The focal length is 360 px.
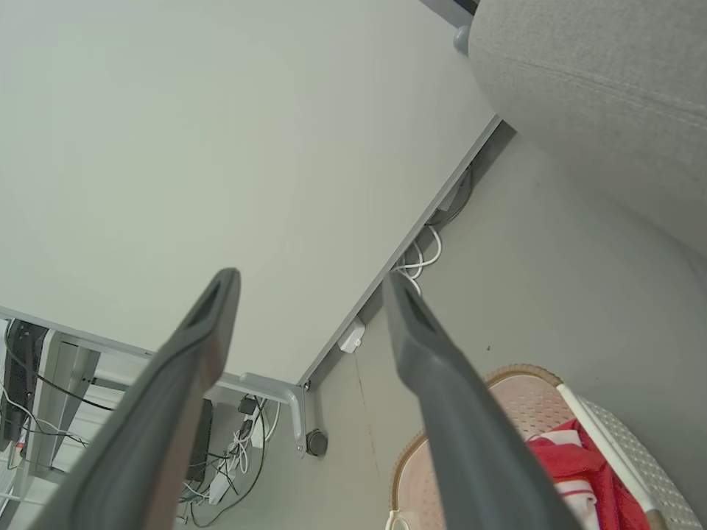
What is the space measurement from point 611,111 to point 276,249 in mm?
672

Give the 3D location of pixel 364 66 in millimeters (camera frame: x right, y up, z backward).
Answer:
(19, 356, -643)

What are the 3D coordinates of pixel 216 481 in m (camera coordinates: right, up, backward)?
(-0.624, -0.989, -1.565)

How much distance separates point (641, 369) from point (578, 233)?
22.2cm

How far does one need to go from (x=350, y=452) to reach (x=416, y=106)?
2.580 ft

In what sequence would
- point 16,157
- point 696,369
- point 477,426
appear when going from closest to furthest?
point 477,426 < point 696,369 < point 16,157

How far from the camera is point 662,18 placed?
0.19 m

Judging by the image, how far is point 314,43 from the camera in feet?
1.99

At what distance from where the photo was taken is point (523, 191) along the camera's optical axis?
0.72m

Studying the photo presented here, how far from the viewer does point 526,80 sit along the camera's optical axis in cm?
31.0

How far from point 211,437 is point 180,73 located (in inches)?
77.11

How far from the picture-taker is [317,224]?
796 millimetres

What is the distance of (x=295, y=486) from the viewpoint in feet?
3.35

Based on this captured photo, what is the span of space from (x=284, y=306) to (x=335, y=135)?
17.16 inches

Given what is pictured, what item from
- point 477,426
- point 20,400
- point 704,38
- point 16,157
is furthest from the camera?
point 20,400

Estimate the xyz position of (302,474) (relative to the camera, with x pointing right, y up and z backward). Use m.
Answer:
(-0.148, -0.603, -1.019)

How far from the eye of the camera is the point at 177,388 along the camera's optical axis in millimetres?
68

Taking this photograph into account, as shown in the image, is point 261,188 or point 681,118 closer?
point 681,118

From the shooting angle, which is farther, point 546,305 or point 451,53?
point 451,53

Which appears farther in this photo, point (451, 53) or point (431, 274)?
point (431, 274)

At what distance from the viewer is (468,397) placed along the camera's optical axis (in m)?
0.07

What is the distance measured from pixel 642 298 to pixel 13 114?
1012 mm

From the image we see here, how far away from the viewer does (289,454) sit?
112.3cm
